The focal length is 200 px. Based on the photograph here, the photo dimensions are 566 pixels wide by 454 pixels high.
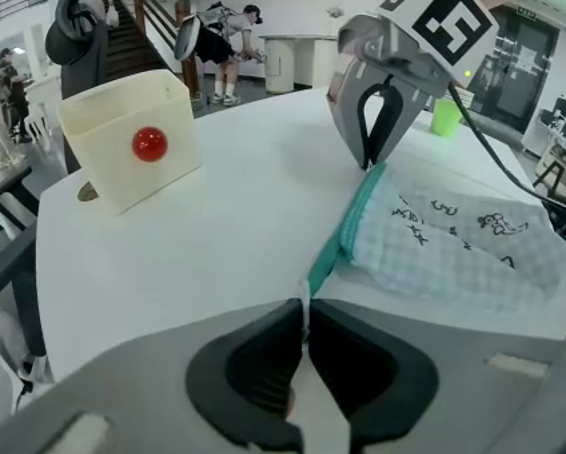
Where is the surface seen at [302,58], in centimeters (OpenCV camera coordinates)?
(23.7, -234.2, 221.3)

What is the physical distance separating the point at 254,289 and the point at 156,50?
13.195 ft

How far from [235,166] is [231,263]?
4.93 inches

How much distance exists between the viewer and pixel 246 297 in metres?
0.121

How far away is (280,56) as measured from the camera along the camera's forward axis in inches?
76.80

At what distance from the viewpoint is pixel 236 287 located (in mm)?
125

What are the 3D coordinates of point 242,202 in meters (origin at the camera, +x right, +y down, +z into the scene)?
(-0.037, -0.022, 0.178)

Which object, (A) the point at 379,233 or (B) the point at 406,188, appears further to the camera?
(B) the point at 406,188

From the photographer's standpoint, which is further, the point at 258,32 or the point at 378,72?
the point at 258,32

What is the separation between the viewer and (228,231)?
156 mm

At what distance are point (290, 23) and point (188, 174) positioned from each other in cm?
317.4

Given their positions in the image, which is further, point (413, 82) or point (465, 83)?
point (413, 82)

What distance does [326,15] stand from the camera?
5.252 ft

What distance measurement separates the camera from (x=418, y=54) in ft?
0.333

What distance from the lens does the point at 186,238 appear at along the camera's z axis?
152 millimetres

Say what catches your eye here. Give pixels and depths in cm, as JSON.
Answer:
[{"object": "green cup", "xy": [447, 114], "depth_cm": 27.2}]

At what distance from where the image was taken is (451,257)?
108mm

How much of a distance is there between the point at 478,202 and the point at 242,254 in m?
0.218
